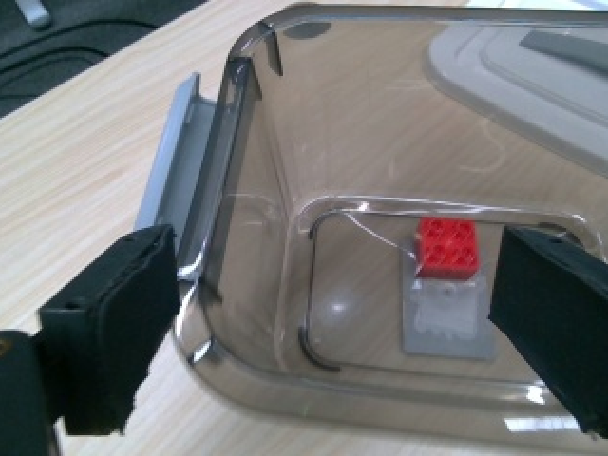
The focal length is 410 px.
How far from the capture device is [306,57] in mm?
189

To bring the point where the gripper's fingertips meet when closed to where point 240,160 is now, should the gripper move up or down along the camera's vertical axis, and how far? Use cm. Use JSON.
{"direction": "up", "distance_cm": 3.4}

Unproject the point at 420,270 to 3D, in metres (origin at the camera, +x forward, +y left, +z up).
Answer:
(0.247, -0.070, -0.026)

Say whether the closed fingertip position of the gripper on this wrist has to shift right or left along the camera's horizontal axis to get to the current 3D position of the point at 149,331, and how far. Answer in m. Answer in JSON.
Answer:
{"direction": "left", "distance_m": 0.038}

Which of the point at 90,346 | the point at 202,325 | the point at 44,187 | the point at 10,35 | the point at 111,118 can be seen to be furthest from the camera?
the point at 10,35

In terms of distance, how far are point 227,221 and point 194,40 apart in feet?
0.925

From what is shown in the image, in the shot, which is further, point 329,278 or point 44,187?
point 44,187

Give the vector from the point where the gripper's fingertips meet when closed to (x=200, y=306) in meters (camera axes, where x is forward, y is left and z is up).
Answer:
(0.007, 0.039, -0.016)

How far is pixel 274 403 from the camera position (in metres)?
0.110

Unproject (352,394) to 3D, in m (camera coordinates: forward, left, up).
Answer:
(0.109, -0.013, -0.044)

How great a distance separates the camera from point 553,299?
0.256 feet

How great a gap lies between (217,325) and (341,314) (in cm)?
13.6

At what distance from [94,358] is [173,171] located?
0.101 m

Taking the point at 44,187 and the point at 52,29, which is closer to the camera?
the point at 44,187

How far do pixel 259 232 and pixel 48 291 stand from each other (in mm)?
163

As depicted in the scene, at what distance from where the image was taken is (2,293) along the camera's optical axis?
0.858ft

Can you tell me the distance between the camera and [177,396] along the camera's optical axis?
0.230 m

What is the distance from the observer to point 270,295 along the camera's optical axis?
0.740ft

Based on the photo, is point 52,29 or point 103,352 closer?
point 103,352

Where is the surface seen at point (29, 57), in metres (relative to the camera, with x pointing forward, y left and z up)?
(1.262, 0.853, 0.528)

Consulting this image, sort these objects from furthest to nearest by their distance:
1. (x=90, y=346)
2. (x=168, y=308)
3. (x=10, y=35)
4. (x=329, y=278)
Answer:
(x=10, y=35) → (x=329, y=278) → (x=168, y=308) → (x=90, y=346)

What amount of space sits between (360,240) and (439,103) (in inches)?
3.78

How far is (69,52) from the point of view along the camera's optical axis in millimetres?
1267

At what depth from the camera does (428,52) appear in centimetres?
18.6

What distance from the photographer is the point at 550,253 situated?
0.081 meters

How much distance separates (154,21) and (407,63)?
4.527 ft

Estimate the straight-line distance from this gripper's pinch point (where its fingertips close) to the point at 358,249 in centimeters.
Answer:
15.4
